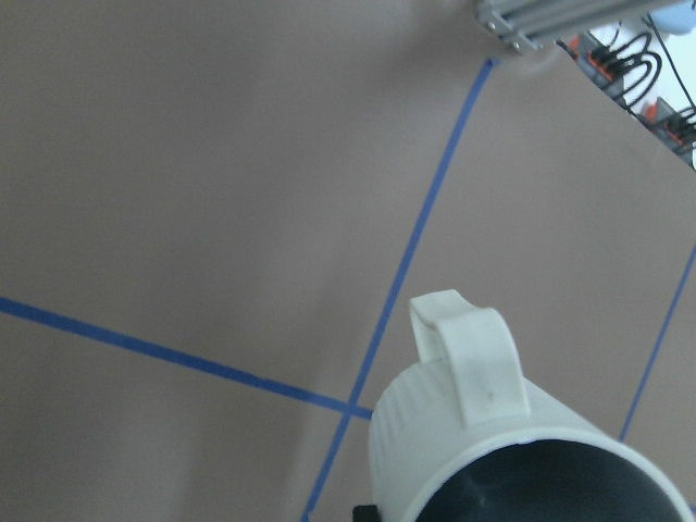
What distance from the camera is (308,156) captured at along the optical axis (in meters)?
0.421

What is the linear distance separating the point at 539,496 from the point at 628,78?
0.609m

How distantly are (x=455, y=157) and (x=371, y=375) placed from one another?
22.2 centimetres

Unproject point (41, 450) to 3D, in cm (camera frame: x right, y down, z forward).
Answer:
(-22.6, 13.8, 37.1)

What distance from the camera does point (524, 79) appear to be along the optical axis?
0.497 metres

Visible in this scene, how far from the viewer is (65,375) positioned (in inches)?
14.58

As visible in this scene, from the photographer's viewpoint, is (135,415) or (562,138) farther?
(562,138)

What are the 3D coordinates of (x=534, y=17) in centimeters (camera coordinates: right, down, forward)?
(15.6, -20.7, 42.4)

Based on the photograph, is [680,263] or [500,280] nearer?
[500,280]

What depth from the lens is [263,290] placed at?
423mm

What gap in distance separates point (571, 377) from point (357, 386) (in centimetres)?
27.9

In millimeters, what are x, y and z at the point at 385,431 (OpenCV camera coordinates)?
(12, 53, 161)

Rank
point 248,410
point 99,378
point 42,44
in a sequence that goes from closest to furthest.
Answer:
point 42,44 → point 99,378 → point 248,410

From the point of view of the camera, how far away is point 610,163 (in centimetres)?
56.4

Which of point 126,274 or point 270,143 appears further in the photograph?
point 270,143

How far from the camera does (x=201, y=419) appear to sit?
1.367 ft

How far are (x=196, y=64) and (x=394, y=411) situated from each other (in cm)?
31.5

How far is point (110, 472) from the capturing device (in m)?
0.392

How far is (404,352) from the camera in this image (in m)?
0.490

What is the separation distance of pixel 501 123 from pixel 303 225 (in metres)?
0.225

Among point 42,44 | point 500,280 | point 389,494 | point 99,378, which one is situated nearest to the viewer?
point 389,494

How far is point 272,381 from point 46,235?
207 millimetres

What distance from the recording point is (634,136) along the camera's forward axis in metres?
0.572
